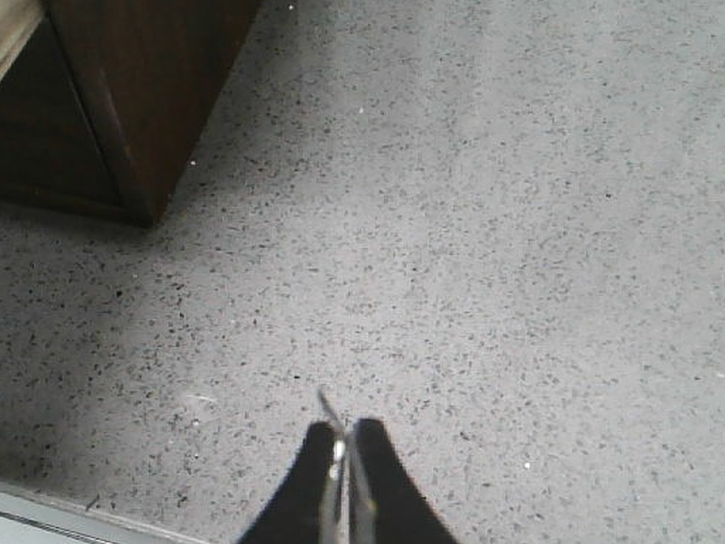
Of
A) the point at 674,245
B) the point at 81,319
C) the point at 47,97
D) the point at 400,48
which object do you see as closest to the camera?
the point at 47,97

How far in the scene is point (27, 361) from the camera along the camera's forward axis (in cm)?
29.0

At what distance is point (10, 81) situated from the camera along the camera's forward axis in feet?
0.86

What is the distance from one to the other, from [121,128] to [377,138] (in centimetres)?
14.0

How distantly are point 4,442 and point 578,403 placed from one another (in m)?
0.23

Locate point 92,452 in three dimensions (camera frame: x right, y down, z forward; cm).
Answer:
(-10.6, 7.1, 27.0)

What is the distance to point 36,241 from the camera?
12.72 inches

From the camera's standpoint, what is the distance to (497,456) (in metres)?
0.27

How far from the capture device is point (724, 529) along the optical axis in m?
0.26

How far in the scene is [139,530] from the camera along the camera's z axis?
256 millimetres

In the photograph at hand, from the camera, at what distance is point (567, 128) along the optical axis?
37.5cm

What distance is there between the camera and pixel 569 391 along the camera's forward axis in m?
0.29

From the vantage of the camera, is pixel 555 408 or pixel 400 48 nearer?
pixel 555 408

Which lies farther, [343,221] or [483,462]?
[343,221]

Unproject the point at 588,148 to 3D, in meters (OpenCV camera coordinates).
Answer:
(0.118, -0.065, 0.367)

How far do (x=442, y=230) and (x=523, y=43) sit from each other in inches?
5.88

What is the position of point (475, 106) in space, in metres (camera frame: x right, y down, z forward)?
(0.062, -0.090, 0.383)

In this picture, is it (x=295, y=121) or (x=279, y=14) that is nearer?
(x=295, y=121)

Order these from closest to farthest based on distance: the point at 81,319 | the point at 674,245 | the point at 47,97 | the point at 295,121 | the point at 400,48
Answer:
1. the point at 47,97
2. the point at 81,319
3. the point at 674,245
4. the point at 295,121
5. the point at 400,48

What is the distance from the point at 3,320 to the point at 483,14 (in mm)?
317

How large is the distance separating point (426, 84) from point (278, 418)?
0.694 feet

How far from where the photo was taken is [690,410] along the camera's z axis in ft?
0.94
